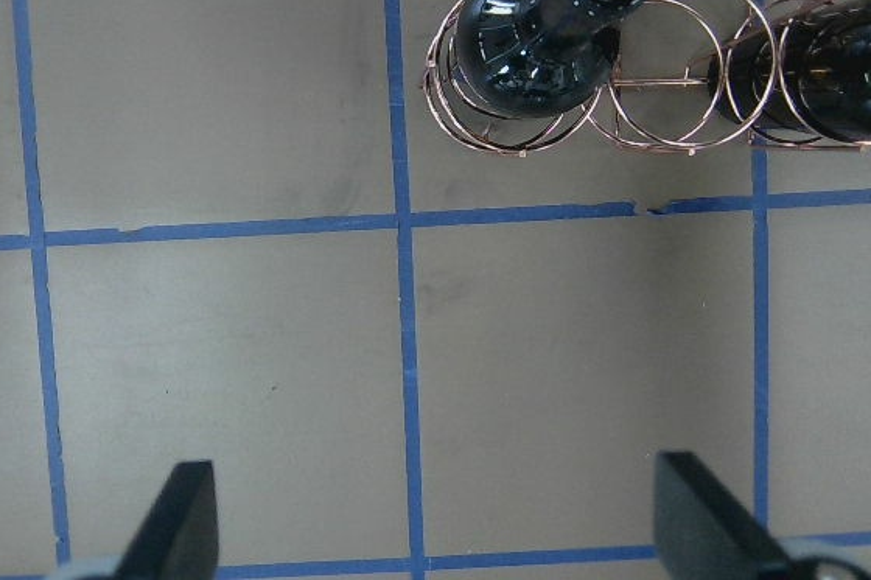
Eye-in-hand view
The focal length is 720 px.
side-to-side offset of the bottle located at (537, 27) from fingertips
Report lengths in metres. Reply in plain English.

Something like 0.049 m right.

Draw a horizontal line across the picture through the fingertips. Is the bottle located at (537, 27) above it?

Yes.

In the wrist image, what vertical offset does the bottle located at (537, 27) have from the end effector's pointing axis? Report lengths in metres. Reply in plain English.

Just 0.116 m up.

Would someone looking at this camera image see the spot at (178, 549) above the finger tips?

No.

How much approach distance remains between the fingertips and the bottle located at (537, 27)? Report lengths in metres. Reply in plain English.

Estimated 0.125 m.

